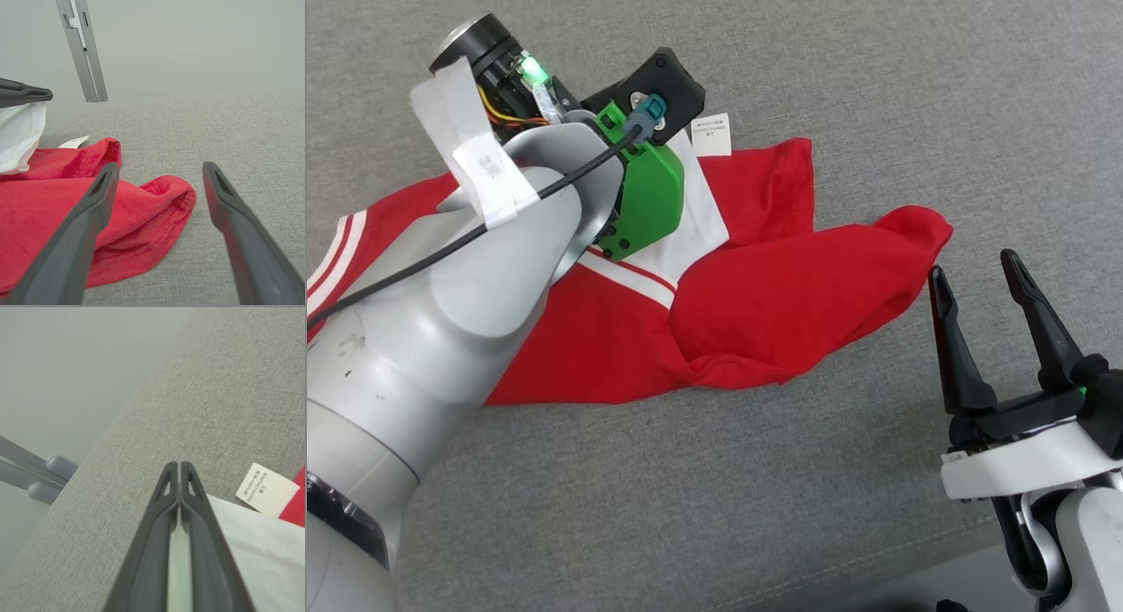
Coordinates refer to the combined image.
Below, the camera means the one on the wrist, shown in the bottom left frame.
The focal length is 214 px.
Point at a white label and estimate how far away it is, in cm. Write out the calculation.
Pixel: (266, 489)
Edges: (243, 478), (287, 503)
Apparent span = sqrt((287 - 243)^2 + (503 - 478)^2) = 51 px
Actual span ≈ 3.1 cm
Distance = focal length * actual span / apparent span = 214 * 3.1 / 51 = 13.0 cm
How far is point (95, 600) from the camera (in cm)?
15.1
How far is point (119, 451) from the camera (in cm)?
22.8
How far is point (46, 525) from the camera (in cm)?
22.3
